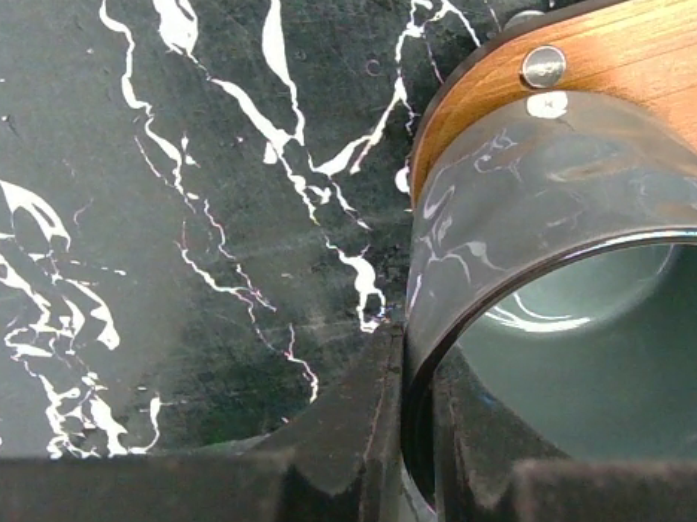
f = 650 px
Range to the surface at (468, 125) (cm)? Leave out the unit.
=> 18.0
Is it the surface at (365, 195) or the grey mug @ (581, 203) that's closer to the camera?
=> grey mug @ (581, 203)
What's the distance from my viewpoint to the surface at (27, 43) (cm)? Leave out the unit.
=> 19.9
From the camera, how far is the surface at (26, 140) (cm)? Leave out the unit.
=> 21.8
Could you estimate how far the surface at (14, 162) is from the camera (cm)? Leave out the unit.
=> 22.3
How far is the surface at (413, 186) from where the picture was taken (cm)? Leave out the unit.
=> 19.3
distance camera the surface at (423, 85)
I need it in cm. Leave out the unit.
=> 20.1
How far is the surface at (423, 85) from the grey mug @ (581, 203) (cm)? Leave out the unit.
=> 10.1
